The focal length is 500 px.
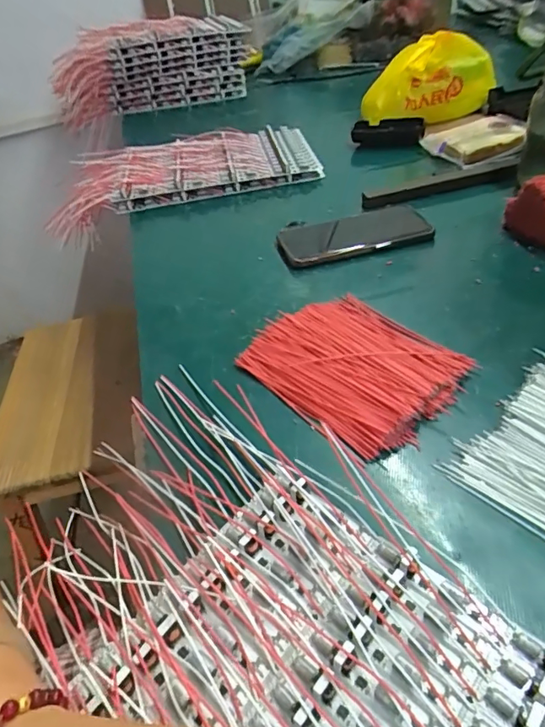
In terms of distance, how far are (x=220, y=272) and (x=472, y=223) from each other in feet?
0.969

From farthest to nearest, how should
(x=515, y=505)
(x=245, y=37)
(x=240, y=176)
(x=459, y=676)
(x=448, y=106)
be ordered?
(x=245, y=37)
(x=448, y=106)
(x=240, y=176)
(x=515, y=505)
(x=459, y=676)

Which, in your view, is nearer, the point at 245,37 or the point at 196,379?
the point at 196,379

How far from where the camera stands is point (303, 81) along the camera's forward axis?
42.34 inches

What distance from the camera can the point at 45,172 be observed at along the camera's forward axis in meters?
1.303

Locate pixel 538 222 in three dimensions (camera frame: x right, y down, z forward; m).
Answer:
(0.268, -0.142, 0.503)

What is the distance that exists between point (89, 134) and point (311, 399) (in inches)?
43.35

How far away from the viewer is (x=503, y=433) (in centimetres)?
33.1

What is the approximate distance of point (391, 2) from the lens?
3.178 feet

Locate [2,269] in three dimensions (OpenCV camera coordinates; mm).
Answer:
(-804, -280, 1486)

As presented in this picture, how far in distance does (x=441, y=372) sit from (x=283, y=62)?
1.019m

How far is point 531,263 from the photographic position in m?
0.493

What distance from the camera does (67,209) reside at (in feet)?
2.377

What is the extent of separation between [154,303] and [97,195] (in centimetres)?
29.8

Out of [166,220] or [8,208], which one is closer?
[166,220]

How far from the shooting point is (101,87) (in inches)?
41.86

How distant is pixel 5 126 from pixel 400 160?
102.8 cm

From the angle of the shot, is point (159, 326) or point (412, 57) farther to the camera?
point (412, 57)

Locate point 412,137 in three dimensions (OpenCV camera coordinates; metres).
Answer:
(0.211, -0.339, 0.751)

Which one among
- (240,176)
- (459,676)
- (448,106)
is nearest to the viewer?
(459,676)

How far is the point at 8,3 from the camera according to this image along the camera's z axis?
3.519 ft

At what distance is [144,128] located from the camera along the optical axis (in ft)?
3.674

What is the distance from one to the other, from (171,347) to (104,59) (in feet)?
2.824
